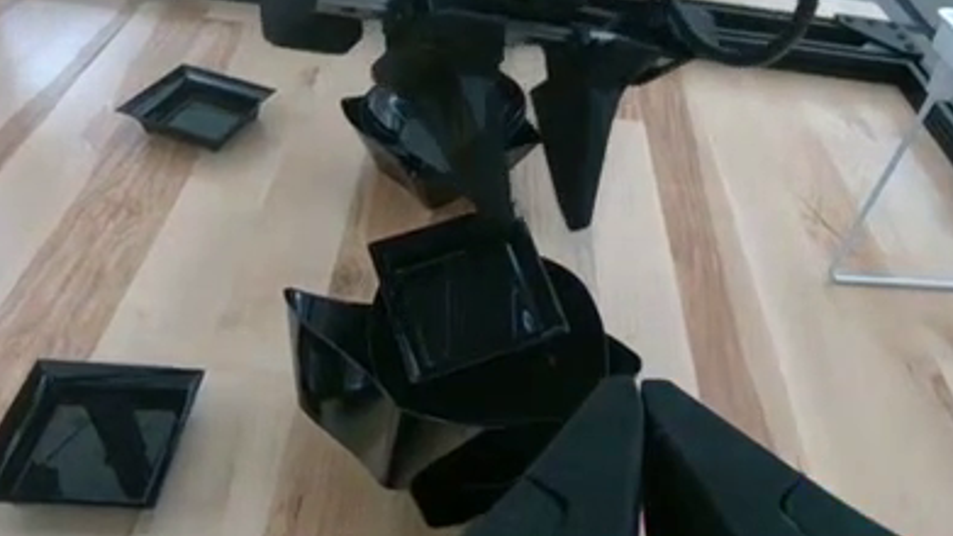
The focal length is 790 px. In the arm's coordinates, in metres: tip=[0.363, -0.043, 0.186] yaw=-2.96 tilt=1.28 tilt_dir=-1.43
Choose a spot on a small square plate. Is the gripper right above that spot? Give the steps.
Small square plate: at (84, 442)
Where the gripper would land: below the image
Offset right in the image ≈ -0.165 m
Offset up in the image ≈ 0.116 m
Image right, in the arm's axes = (cos(yaw), sin(yaw)) = (cos(-2.96), sin(-2.96)) = (-0.984, -0.181)
Image up, in the arm's axes = (-sin(yaw), cos(yaw)) = (0.181, -0.984)
Move = offset right × image right + offset up × image up = -0.165 × (-0.984, -0.181) + 0.116 × (0.181, -0.984) = (0.183, -0.084) m
New position = tip + move = (0.363, -0.043) + (0.183, -0.084) = (0.546, -0.127) m
Distance to move = √(0.183² + (-0.084)²) = 0.201 m
Lined up (within 0.02 m)? 0.201 ≥ 0.02, so no
